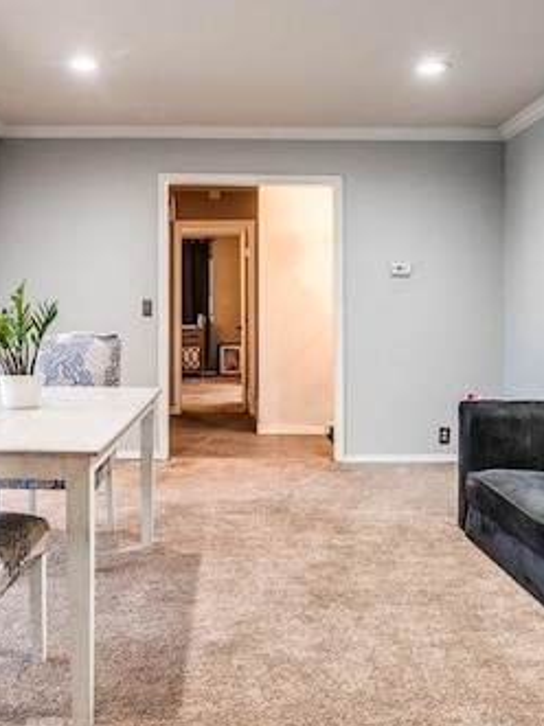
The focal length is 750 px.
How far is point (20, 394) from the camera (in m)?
2.719
